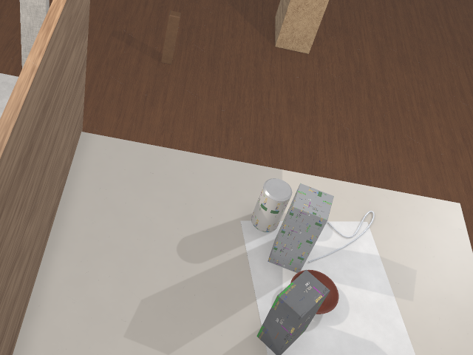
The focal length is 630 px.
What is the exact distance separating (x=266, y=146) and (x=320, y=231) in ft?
5.004

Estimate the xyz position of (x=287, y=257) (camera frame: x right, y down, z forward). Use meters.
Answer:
(0.112, 0.174, 1.371)

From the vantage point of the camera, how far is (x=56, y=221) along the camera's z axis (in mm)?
1349

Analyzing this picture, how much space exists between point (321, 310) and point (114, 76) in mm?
1855

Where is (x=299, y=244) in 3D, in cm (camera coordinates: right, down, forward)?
(13.3, 14.1, 133.0)

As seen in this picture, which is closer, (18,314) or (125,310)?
(18,314)

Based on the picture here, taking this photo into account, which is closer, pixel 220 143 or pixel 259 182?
pixel 259 182

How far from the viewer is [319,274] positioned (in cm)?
137.6

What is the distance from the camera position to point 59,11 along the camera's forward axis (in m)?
1.001

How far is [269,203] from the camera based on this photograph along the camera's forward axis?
138.0cm

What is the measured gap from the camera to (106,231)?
4.460ft

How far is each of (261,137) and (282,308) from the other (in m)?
1.704

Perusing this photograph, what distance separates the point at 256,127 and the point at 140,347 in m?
1.761

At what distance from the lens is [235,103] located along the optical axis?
2930 mm

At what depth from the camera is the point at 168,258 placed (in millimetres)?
1349

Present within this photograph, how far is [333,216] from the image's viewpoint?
5.040 feet

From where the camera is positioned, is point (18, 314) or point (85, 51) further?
point (85, 51)
